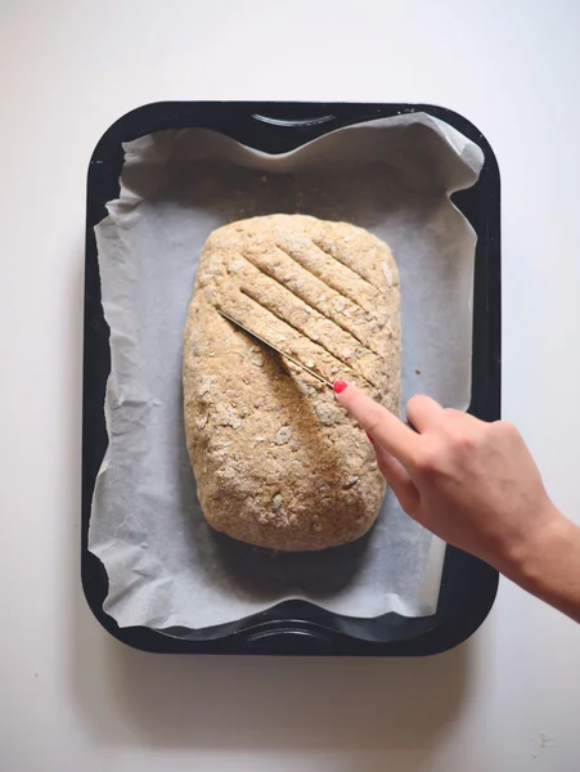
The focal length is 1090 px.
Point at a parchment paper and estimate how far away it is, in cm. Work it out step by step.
Position in the image: (151, 358)
Edges: (185, 624), (332, 134)
Apparent size = √((332 - 185)² + (624 - 134)²) = 512 px
Real size ≈ 36.6 cm
Distance = focal length × real size / apparent size = 1090 × 36.6 / 512 = 77.9 cm
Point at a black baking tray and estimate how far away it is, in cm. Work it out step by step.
Position in the image: (486, 391)
Edges: (262, 102), (332, 654)
Apparent size = √((332 - 262)² + (654 - 102)²) = 556 px
Real size ≈ 38.3 cm
Distance = focal length × real size / apparent size = 1090 × 38.3 / 556 = 75.1 cm
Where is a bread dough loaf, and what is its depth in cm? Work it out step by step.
Position in the image: (274, 400)
Edges: (279, 547), (297, 215)
Apparent size = √((297 - 279)² + (547 - 215)²) = 332 px
Real size ≈ 22.6 cm
Distance = focal length × real size / apparent size = 1090 × 22.6 / 332 = 74.2 cm
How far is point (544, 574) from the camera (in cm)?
61.5
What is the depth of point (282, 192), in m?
0.805
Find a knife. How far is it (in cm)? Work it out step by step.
Position in the image: (274, 348)
Edges: (216, 309), (333, 387)
Apparent size = √((333 - 216)² + (387 - 309)²) = 141 px
Real size ≈ 9.5 cm
Distance = focal length × real size / apparent size = 1090 × 9.5 / 141 = 73.4 cm
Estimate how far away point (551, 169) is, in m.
0.807
